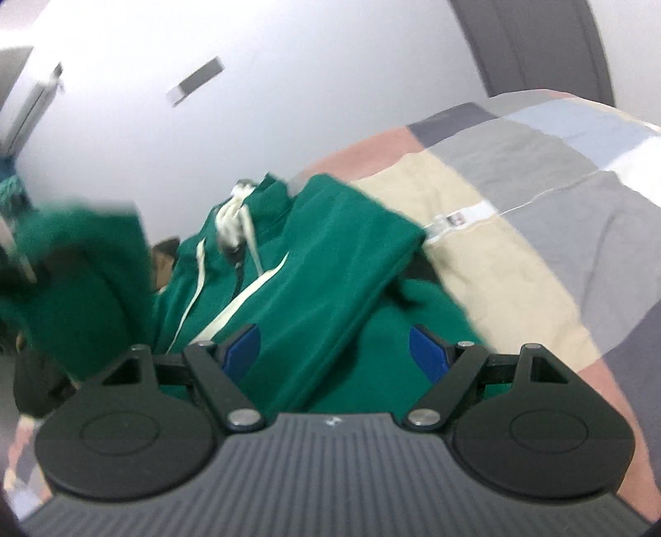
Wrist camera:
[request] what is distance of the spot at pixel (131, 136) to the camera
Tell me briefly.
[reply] The depth is 59.2 inches.
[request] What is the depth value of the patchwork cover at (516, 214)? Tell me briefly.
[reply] 11.7 inches from the camera.
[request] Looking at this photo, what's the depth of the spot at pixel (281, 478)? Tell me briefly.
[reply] That's 1.6 inches.
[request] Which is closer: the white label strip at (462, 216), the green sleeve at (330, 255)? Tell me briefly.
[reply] It looks like the green sleeve is nearer.
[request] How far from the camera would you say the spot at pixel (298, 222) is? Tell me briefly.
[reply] Maybe 15.8 inches.
